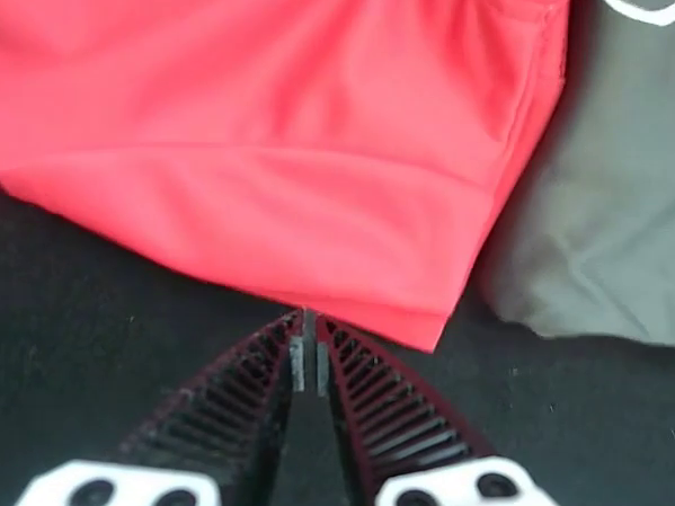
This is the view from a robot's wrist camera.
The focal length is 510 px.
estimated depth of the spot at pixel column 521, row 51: 13.8 centimetres.
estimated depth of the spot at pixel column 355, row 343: 11.9 centimetres.
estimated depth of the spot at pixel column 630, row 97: 13.9 centimetres.
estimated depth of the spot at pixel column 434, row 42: 14.1 centimetres.
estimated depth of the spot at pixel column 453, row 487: 7.7 centimetres.
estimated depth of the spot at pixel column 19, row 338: 19.3 centimetres.
